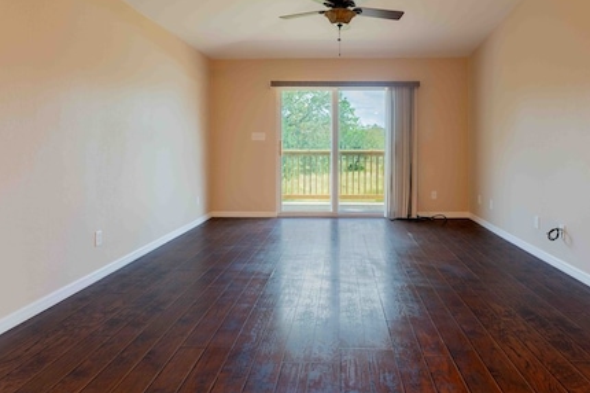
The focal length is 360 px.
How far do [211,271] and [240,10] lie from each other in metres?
2.55

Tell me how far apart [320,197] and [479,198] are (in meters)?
2.43

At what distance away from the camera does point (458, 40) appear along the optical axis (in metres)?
4.36

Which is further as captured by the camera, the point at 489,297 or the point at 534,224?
the point at 534,224

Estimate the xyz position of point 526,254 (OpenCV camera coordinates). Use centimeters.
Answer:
(228, 57, 339)

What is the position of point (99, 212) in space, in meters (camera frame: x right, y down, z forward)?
(-1.55, 0.10, 3.21)

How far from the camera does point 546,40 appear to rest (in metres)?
2.88

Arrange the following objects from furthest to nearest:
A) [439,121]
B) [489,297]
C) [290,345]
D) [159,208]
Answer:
[439,121] → [159,208] → [489,297] → [290,345]

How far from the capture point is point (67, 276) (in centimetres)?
289

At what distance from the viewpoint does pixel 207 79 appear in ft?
17.9

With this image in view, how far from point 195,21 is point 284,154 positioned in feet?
8.12

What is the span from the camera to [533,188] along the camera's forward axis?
10.9 ft

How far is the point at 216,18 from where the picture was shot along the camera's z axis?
12.7ft

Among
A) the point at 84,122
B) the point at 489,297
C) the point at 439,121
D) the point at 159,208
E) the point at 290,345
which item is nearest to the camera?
the point at 290,345

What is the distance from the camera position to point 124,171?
3526 millimetres

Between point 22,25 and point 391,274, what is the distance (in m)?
3.08

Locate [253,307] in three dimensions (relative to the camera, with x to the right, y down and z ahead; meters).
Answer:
(-0.25, 0.71, 2.54)

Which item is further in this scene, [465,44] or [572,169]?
[465,44]

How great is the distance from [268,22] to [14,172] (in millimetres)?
2735

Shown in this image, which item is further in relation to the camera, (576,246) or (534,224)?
(534,224)

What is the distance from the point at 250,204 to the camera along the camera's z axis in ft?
19.0

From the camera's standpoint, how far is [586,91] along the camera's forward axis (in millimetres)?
2450

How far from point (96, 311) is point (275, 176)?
3.36 metres
